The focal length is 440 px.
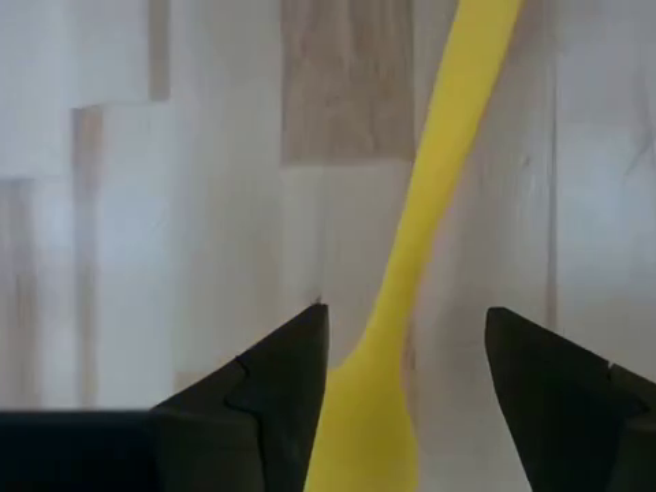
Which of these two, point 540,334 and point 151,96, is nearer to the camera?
point 540,334

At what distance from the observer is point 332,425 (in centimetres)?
15.2

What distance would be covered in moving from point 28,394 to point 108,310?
0.175 ft

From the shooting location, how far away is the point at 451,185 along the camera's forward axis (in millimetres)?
139

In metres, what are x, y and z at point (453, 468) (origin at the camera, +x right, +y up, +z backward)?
(0.041, -0.072, -0.140)

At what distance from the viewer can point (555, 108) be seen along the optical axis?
129 mm

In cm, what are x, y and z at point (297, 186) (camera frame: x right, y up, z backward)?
(-1.0, 2.0, -15.5)

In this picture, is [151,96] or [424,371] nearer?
[424,371]

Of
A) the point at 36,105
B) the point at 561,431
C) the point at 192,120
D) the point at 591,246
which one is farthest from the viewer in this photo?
the point at 36,105

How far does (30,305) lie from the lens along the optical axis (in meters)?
0.190

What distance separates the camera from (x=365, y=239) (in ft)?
0.485

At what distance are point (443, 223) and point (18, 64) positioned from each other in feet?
0.593

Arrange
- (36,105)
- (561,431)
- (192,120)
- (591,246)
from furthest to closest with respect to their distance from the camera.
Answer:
(36,105) > (192,120) > (591,246) > (561,431)

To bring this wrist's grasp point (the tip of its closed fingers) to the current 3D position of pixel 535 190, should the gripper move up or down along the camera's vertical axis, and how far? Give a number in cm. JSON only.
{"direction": "up", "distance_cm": 3.6}

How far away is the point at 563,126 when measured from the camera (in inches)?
5.07

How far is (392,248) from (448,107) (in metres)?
0.048

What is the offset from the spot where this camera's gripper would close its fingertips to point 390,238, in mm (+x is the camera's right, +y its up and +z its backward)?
(0, 22, -38)

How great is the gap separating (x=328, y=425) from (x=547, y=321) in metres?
0.080

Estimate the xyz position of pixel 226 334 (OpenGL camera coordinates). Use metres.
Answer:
(-0.036, -0.032, -0.164)

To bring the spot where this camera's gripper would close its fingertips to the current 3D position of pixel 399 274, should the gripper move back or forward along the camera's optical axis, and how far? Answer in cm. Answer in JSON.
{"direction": "forward", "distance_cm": 3.7}

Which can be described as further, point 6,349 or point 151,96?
point 6,349

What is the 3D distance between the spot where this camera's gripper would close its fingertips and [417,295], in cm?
3.6

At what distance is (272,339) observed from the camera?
0.280 ft

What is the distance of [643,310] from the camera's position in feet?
0.403

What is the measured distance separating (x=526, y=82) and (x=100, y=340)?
0.589 feet

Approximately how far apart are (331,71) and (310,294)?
76mm

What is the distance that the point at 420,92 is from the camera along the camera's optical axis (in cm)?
14.2
